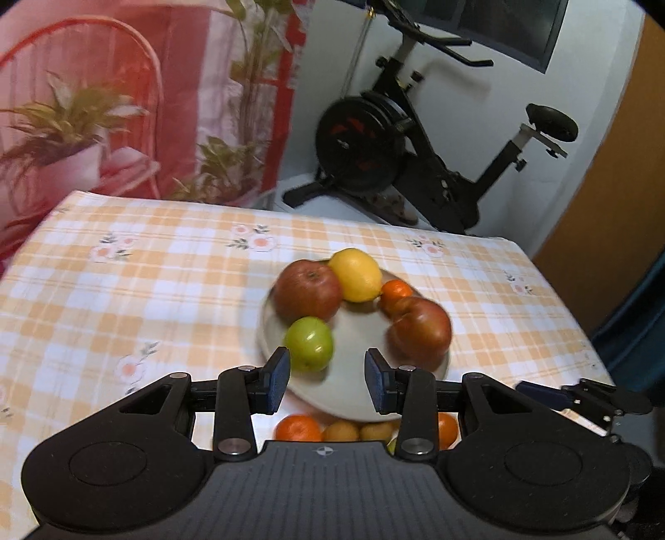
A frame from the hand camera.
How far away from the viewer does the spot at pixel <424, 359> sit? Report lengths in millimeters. I'd say 282mm.
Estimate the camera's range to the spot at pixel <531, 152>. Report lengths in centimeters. I'd say 104.3cm.
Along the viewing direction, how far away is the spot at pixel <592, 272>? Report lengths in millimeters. It's about 631mm away.
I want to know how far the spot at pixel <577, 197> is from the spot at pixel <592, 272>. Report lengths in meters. Approximately 0.216m.
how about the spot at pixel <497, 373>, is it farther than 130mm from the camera Yes
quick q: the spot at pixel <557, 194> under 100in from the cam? Yes
